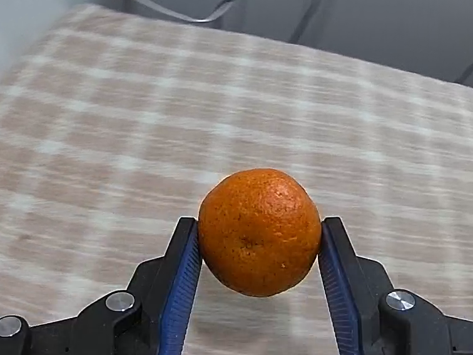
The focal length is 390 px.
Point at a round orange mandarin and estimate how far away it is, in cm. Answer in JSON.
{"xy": [260, 231], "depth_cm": 10.4}
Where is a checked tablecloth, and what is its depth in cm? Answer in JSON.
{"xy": [81, 152], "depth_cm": 20.3}
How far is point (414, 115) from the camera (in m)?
0.283
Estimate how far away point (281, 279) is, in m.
0.106
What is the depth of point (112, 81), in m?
0.249
